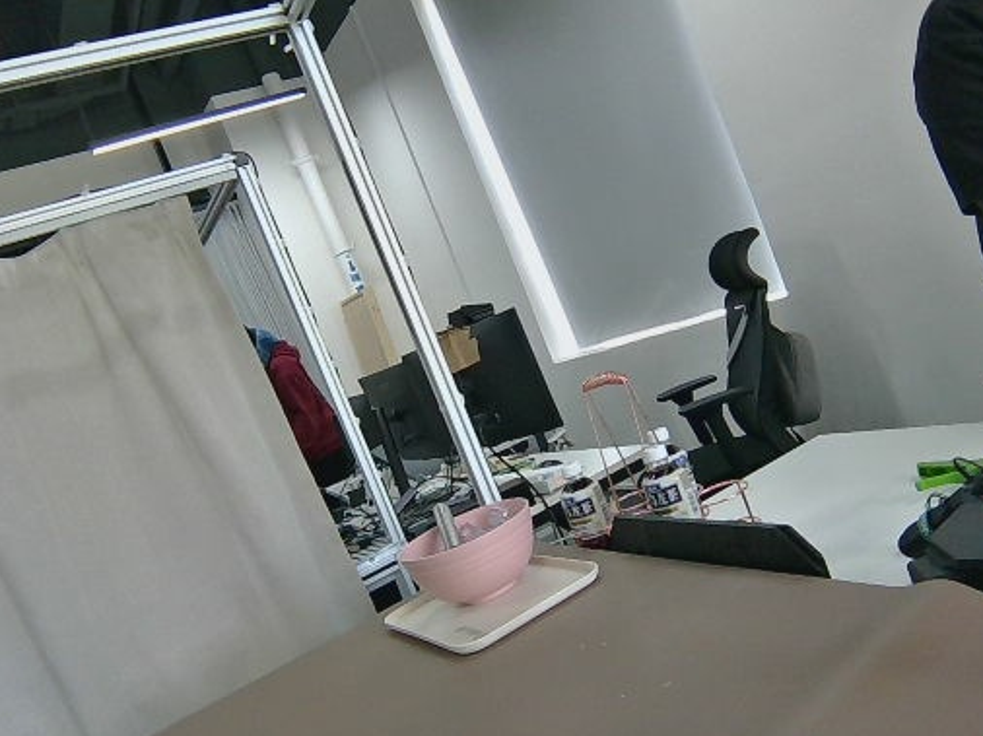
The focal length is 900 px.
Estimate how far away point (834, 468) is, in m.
1.55
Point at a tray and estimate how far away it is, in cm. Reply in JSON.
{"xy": [463, 630], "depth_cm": 115.1}
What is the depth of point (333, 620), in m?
1.95
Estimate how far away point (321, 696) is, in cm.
112.7
